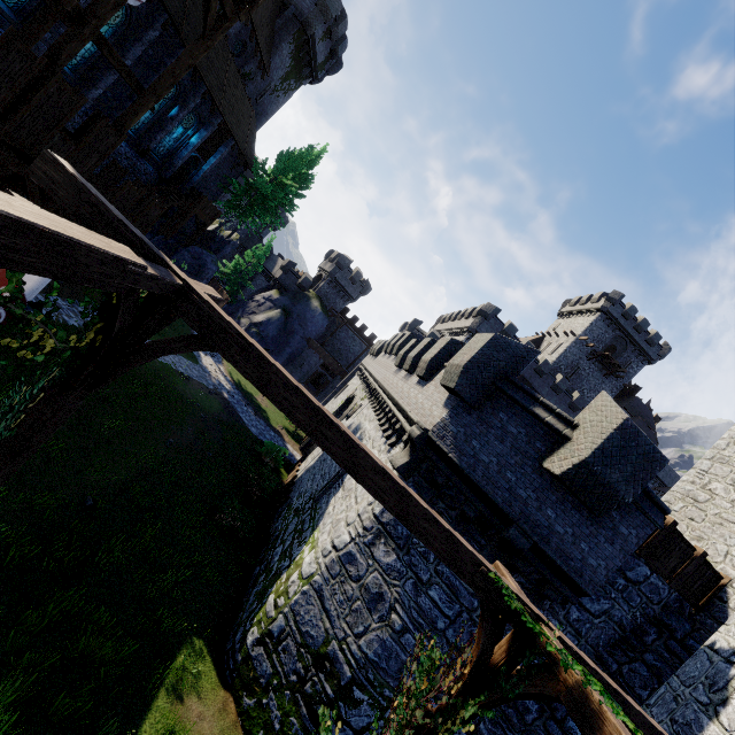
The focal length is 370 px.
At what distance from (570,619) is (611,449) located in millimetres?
5032

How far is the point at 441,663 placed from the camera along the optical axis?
8.48 metres

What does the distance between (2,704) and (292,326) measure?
4368 cm

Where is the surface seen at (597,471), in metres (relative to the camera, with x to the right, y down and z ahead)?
(4.60, 2.07, 7.34)

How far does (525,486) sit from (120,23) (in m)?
24.9

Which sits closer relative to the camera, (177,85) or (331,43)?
(177,85)

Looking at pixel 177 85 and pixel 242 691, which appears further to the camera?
pixel 177 85

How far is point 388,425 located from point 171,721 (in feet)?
32.4

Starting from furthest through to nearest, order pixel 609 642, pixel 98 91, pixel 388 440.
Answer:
pixel 98 91
pixel 388 440
pixel 609 642

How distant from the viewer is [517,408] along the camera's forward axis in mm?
9047

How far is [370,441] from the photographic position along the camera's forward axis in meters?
15.3

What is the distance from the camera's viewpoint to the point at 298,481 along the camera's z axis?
20672mm

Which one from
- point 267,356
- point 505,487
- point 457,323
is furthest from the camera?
point 457,323

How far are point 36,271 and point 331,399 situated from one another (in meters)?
40.0

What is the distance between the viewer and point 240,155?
30094 millimetres

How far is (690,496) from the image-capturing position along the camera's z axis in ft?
37.9

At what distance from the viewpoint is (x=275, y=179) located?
3303 cm

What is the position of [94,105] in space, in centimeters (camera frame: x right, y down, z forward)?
(-1368, -1317, 1844)

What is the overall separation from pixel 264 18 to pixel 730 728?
39900 mm

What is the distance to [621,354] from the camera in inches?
1976

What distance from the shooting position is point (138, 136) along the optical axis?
21.8 m

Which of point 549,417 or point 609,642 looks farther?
point 609,642

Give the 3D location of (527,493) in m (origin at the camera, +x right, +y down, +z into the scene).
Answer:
(3.54, 2.78, 8.12)
